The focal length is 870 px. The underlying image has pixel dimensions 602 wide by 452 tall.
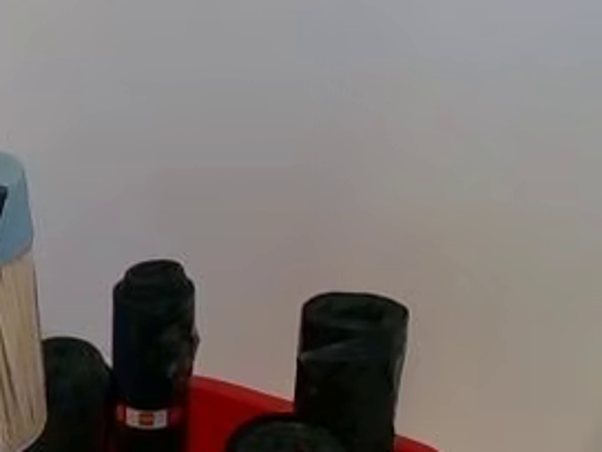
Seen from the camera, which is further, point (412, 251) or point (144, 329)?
point (412, 251)

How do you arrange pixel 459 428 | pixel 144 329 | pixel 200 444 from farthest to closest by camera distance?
1. pixel 459 428
2. pixel 200 444
3. pixel 144 329

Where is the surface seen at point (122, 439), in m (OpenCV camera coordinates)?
(-0.090, 0.109, 0.429)

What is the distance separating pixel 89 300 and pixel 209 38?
0.226 metres

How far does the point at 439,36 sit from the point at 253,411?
0.225 metres

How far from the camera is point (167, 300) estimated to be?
40.0 centimetres

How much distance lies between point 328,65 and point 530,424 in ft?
0.813

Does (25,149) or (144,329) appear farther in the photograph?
(25,149)

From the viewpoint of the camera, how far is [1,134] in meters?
0.616

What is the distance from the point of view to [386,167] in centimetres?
52.6

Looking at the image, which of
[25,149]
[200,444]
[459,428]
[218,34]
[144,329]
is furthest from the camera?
[25,149]

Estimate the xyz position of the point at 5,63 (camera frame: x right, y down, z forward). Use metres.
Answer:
(-0.205, -0.114, 0.593)

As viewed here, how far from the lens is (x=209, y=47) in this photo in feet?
1.766

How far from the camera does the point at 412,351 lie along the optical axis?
0.564 metres

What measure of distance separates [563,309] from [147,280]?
0.809 ft

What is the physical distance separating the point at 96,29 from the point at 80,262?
17.2cm

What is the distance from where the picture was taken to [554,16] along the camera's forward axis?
46.9 cm

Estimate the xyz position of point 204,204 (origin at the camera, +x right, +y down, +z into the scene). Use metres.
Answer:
(-0.064, -0.014, 0.579)

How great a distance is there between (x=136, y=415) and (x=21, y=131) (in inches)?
10.89

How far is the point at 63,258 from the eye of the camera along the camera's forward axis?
2.098ft

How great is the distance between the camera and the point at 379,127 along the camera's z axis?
520mm

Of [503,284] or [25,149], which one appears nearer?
[503,284]

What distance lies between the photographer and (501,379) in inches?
21.60
